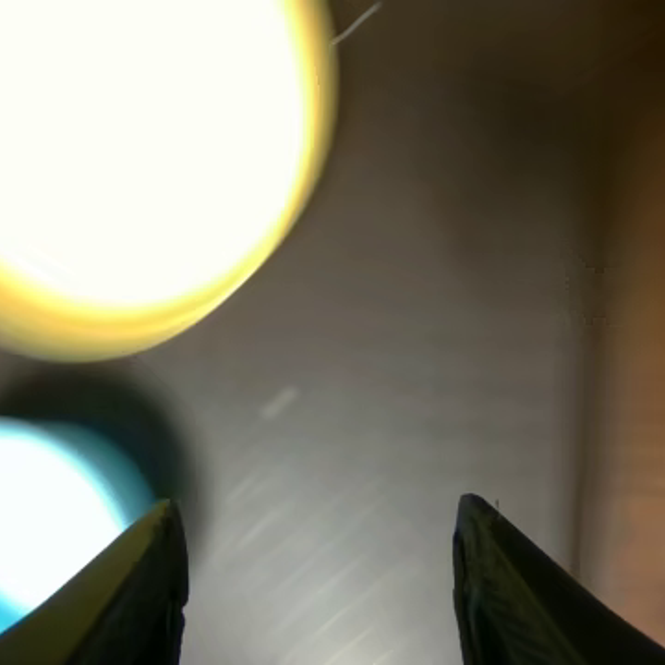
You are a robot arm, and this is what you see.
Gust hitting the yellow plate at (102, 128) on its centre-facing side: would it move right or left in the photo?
left
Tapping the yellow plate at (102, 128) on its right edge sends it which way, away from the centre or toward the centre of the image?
away from the centre
